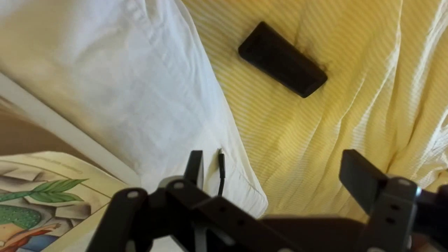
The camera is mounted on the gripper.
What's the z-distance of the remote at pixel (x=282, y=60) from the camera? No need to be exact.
It's 37 cm away.
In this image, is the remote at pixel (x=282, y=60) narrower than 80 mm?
yes
